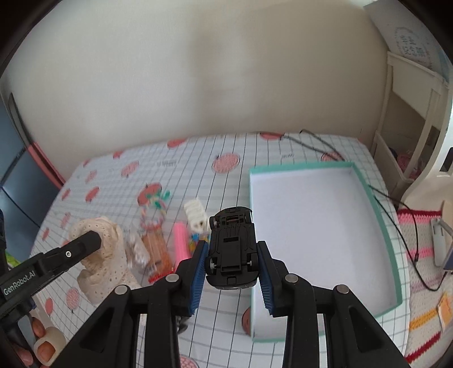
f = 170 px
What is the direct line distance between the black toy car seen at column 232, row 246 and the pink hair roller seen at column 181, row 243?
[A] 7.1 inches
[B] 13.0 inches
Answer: [A]
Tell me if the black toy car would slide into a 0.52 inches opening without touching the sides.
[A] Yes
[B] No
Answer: [B]
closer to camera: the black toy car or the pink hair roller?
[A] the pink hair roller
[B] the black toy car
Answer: [B]
